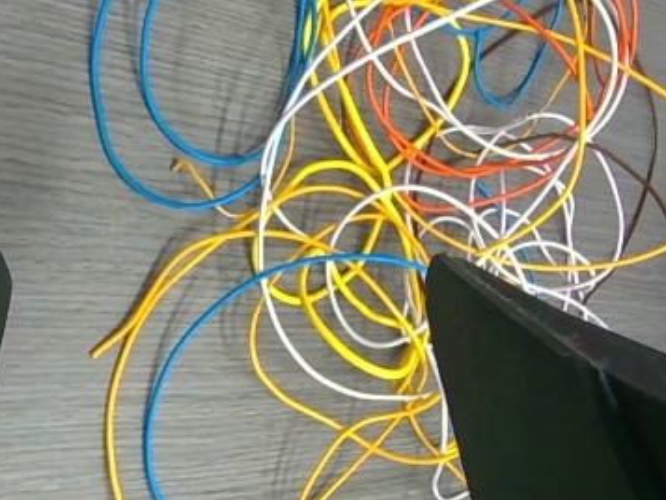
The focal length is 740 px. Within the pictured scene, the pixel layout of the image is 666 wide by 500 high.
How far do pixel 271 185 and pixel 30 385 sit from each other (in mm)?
98

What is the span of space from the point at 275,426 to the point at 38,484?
0.284ft

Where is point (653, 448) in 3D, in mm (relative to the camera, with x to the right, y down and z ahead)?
(31, 19, 79)

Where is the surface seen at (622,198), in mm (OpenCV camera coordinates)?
(145, -27, 393)

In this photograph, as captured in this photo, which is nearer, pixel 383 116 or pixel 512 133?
pixel 383 116

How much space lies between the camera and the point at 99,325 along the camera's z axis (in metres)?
0.220

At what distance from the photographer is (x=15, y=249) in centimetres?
19.9

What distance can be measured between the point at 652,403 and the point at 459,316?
0.055 meters

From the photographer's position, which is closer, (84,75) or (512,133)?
(84,75)

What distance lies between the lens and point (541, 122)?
340 mm

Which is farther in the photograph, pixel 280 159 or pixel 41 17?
pixel 280 159

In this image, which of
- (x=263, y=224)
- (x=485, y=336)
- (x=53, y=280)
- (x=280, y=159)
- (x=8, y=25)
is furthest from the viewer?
(x=280, y=159)

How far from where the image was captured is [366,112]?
273 millimetres

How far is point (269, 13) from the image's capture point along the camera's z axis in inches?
9.43

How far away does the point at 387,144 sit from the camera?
11.15 inches

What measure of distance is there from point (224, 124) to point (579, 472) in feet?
0.557

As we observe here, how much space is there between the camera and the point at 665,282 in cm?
43.2

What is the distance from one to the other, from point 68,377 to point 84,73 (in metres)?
0.091

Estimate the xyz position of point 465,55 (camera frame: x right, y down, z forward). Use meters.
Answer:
(0.049, -0.073, 0.276)

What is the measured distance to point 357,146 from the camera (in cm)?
27.1

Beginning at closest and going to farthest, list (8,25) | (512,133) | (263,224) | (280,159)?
(8,25)
(263,224)
(280,159)
(512,133)

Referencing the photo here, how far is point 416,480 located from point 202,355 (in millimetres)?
127

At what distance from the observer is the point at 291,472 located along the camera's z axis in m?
0.279
